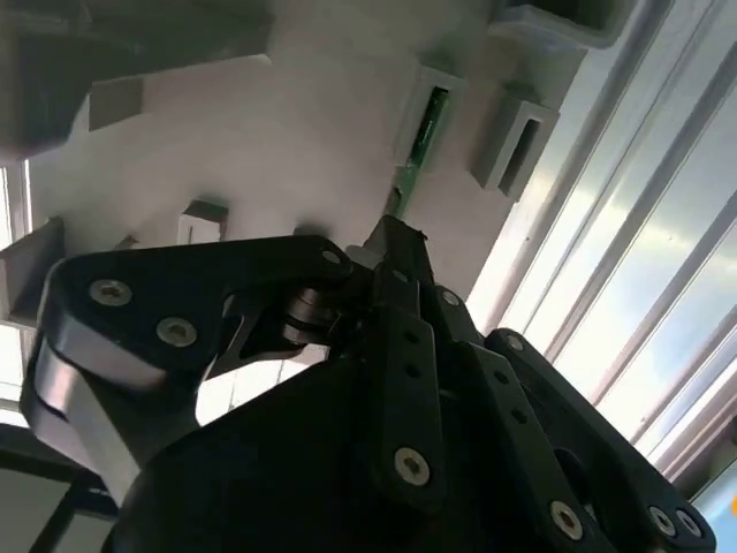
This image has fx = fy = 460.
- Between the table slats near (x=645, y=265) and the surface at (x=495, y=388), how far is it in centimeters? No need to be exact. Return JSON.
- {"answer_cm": 17}
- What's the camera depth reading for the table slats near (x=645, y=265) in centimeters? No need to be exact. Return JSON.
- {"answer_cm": 22}
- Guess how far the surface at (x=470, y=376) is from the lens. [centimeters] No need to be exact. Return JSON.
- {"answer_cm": 10}
